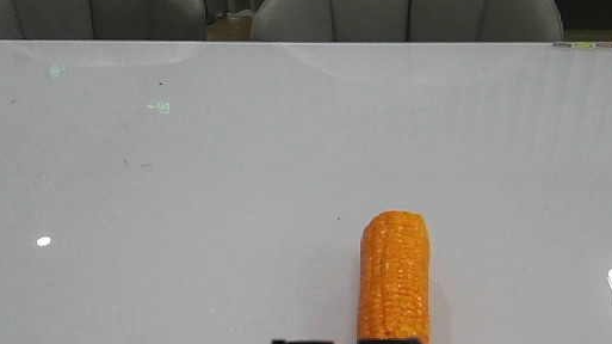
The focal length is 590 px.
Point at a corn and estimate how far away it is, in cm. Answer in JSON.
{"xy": [395, 275], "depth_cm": 32.8}
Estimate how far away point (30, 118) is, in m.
0.633
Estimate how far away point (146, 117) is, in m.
0.629
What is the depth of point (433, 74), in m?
0.727
